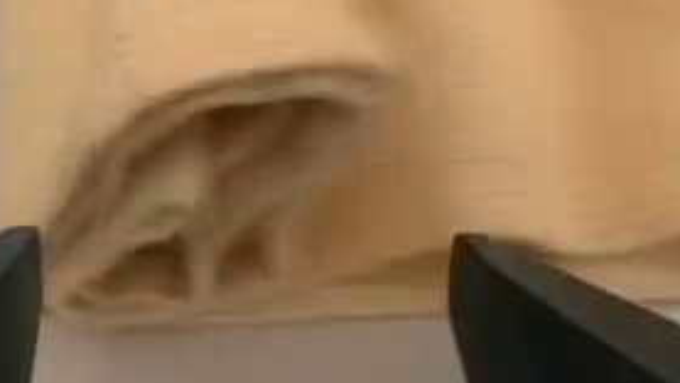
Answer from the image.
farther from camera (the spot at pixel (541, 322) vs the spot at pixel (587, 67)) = spot at pixel (587, 67)
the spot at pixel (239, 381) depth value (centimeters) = 14
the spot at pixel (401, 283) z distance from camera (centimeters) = 15
